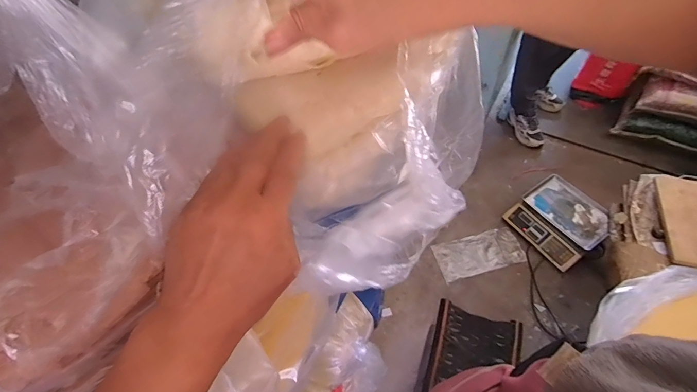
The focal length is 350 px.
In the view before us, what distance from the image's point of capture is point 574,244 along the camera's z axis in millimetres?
1467

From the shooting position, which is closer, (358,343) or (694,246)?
(358,343)

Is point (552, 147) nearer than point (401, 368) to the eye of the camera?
No

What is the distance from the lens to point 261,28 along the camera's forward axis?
216mm

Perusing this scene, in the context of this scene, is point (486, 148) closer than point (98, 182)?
No

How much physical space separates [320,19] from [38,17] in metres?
0.145

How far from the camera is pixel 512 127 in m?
2.086

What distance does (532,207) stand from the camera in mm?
1588

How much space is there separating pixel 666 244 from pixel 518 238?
609mm

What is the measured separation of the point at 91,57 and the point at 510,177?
6.223 feet

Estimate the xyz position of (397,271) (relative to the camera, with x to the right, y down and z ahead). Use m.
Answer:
(0.032, 0.049, 0.227)

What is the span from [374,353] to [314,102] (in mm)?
1163

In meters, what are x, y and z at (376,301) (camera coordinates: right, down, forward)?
(0.099, 0.373, 1.238)

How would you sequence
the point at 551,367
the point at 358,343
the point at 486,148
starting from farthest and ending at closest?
1. the point at 486,148
2. the point at 358,343
3. the point at 551,367

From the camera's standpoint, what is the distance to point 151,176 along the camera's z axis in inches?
7.49

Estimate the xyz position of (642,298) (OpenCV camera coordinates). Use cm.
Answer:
(76.5, 26.7, 91.6)

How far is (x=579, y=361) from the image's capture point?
0.711 ft

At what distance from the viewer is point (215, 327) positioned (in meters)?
0.186

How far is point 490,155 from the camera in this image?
1.828m

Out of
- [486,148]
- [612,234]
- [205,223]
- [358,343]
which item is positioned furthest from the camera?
[486,148]

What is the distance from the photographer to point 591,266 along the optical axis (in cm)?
154.8

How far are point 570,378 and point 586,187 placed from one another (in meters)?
2.075

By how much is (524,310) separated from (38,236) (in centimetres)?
156.5
